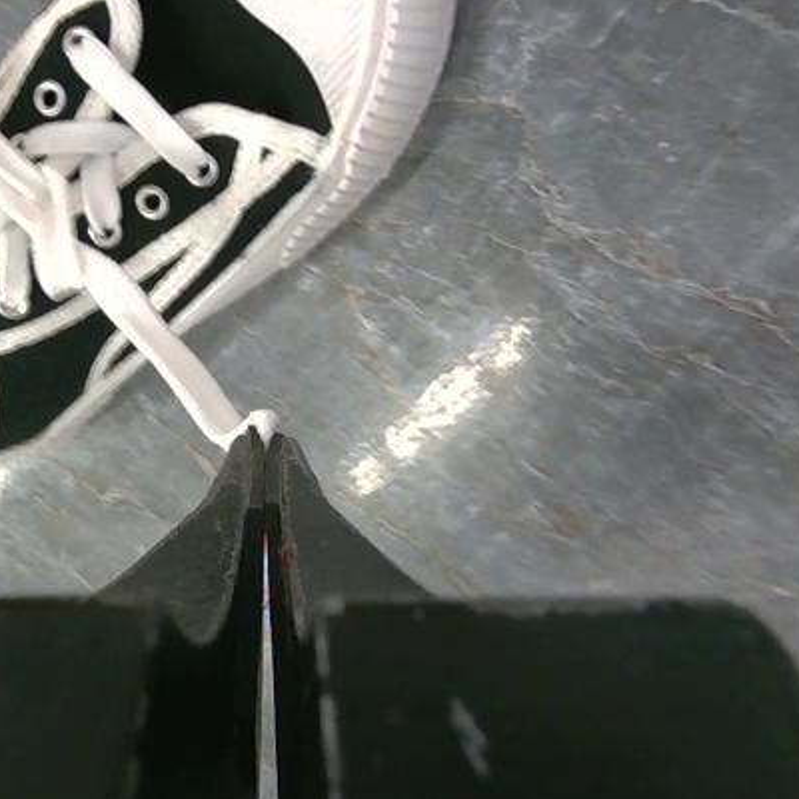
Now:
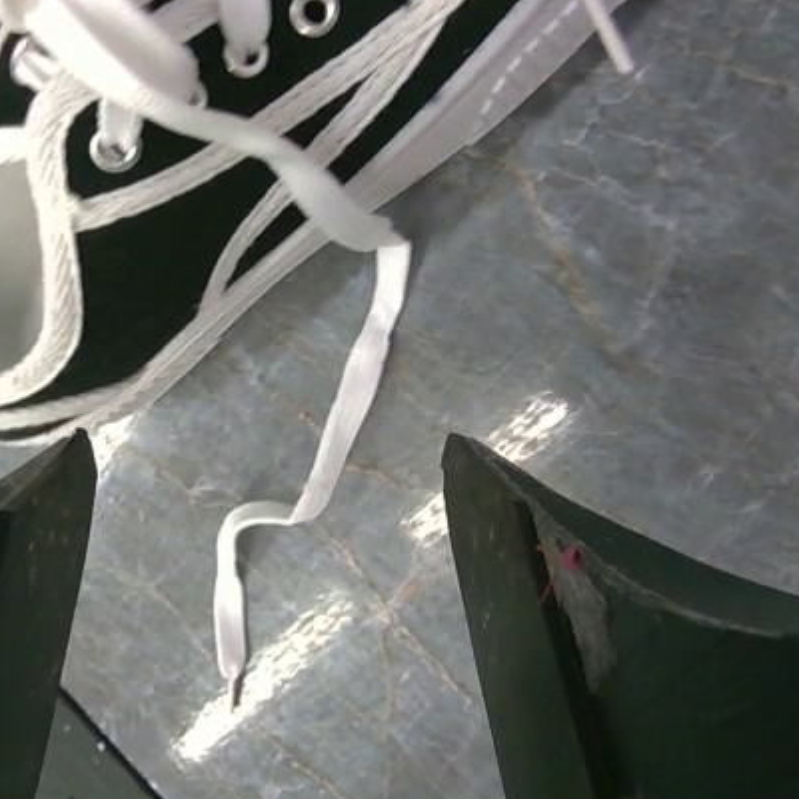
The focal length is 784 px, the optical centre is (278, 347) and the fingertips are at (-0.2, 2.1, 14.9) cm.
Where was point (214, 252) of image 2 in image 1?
[89, 359]
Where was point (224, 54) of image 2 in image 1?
[89, 233]
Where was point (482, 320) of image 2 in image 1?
[319, 390]
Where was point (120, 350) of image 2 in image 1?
[27, 424]
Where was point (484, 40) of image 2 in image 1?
[271, 220]
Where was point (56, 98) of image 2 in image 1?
out of view
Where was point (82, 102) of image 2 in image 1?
out of view
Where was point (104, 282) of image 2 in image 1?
[11, 385]
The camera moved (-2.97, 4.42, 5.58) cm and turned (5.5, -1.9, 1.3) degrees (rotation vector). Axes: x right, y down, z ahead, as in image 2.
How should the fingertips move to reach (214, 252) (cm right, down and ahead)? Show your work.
In image 1: (89, 359)
Lens distortion: small
Without the rotation = (89, 359) rotated by (-5.5, 1.9, -1.3) degrees = (116, 438)
Disparity in y = 438 − 252 = 186 px
Pixels from centre = 438 − 347 = 91 px
Depth = (focal length × move down − pixels from centre × move ahead) ÷ disparity = (784 × 4.42 − 91 × 5.58) ÷ 186 = (3465.28 − 507.78) ÷ 186 = 2957.5 ÷ 186 = 15.9 cm
Right of the camera = (x − centre x) × depth ÷ focal length = (214 − 278) × 15.9 ÷ 784 = -1.3 cm
Down from the camera = (y − centre y) × depth ÷ focal length = (252 − 347) × 15.9 ÷ 784 = -1.9 cm
From the fingertips = (right, down, depth) − fingertips = (-1.3, -1.9, 15.9) − (-0.2, 2.1, 14.9) = (-1.1, -4.0, 1.0) cm
If I closed now, would that point be between the fingertips? no
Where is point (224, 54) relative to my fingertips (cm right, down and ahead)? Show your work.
In image 1: (89, 233)
Lens distortion: small
Without the rotation = (89, 233) rotated by (-5.5, 1.9, -1.3) degrees = (116, 314)
Disparity in y = 314 − 54 = 260 px
Pixels from centre = 314 − 347 = -33 px
Depth = (focal length × move down − pixels from centre × move ahead) ÷ disparity = (784 × 4.42 − (-33) × 5.58) ÷ 260 = (3465.28 − (-184.14)) ÷ 260 = 3649.42 ÷ 260 = 14.0 cm
Right of the camera = (x − centre x) × depth ÷ focal length = (224 − 278) × 14.0 ÷ 784 = -1.0 cm
Down from the camera = (y − centre y) × depth ÷ focal length = (54 − 347) × 14.0 ÷ 784 = -5.2 cm
From the fingertips = (right, down, depth) − fingertips = (-1.0, -5.2, 14.0) − (-0.2, 2.1, 14.9) = (-0.8, -7.3, -0.9) cm
If I closed now, would that point be between the fingertips? no
